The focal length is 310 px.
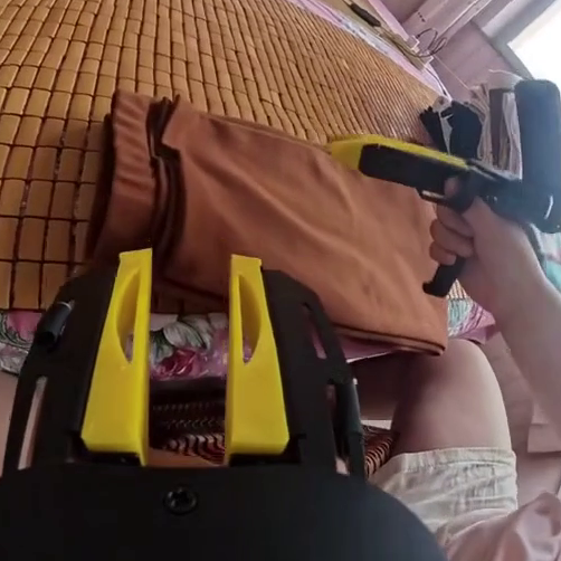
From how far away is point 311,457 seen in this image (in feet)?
0.213

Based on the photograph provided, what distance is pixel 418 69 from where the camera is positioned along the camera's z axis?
1156 millimetres

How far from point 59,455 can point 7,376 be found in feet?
0.661

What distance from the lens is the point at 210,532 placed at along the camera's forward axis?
4.3 cm

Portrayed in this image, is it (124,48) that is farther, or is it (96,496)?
(124,48)

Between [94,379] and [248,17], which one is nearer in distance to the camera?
[94,379]

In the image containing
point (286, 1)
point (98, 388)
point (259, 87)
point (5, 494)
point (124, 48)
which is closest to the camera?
point (5, 494)

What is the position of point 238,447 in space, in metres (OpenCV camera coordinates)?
(-0.008, 0.037, 0.065)

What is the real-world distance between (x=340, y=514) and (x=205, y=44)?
1.881ft

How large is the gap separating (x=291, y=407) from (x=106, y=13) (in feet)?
1.797

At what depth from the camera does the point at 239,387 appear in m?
0.075

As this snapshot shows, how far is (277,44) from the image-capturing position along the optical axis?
54.2 centimetres

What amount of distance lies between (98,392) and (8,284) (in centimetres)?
20.3

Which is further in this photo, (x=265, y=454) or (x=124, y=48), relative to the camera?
(x=124, y=48)

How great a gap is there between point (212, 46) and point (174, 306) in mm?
443

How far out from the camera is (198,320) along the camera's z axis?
273 mm

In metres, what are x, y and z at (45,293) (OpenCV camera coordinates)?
(-0.181, 0.014, 0.197)

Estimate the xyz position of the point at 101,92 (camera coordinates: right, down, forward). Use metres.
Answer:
(-0.192, -0.215, 0.270)

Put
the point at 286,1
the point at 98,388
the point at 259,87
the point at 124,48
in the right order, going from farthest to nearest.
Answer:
the point at 286,1
the point at 259,87
the point at 124,48
the point at 98,388

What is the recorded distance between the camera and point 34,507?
0.116ft

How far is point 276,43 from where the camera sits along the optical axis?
1.775 ft

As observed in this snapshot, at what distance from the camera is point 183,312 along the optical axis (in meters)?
0.264

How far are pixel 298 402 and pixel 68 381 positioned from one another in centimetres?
5.7
